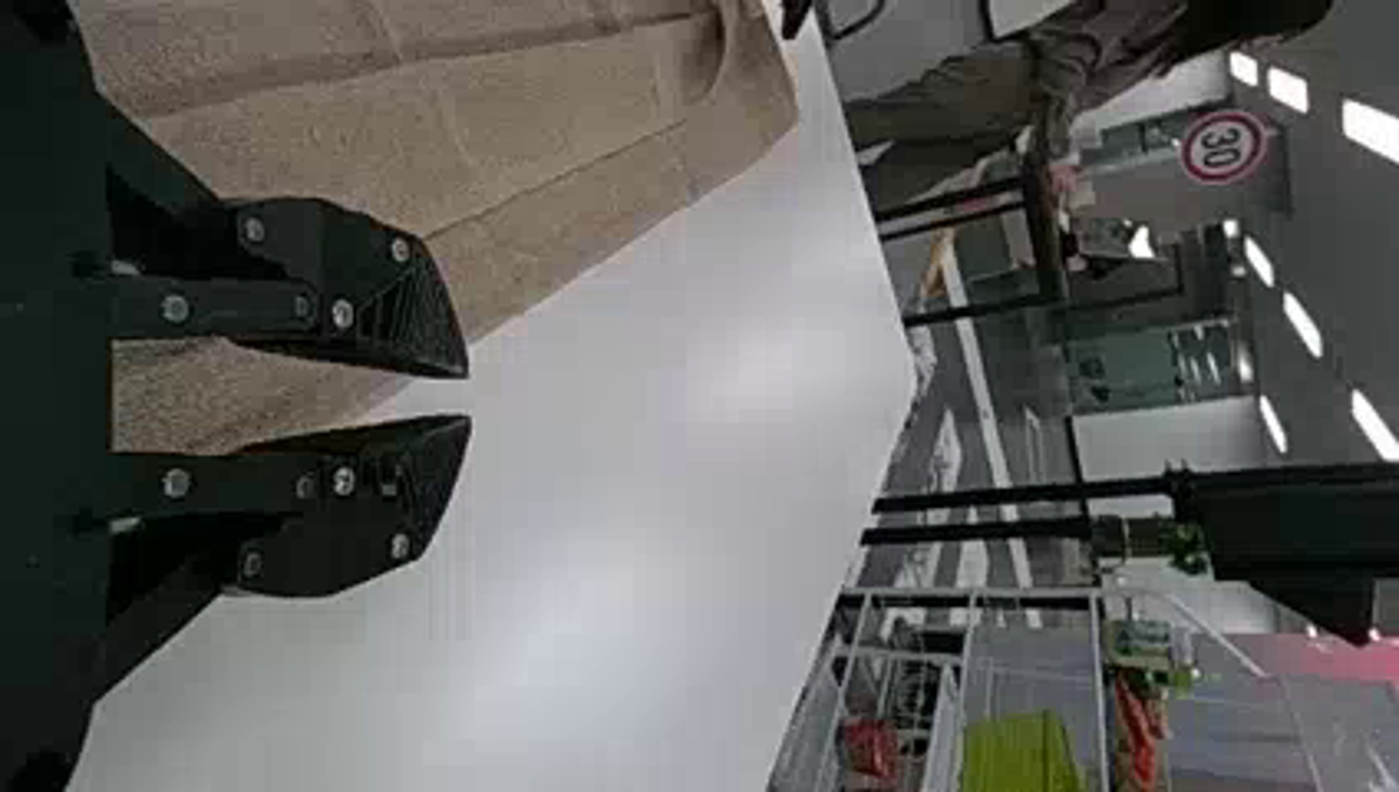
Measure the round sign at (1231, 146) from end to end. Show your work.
Real size ~ 47.9 cm
Edge pixels: (1182, 146), (1265, 146)
Apparent size = 1265 - 1182 = 83 px
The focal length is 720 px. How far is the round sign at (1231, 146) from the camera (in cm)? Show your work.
Distance = focal length * real size / apparent size = 720 * 47.9 / 83 = 415.5 cm
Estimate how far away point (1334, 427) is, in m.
6.836
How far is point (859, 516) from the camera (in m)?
0.717
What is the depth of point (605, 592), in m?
0.378
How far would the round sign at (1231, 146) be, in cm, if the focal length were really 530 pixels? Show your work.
Distance = focal length * real size / apparent size = 530 * 47.9 / 83 = 305.9 cm
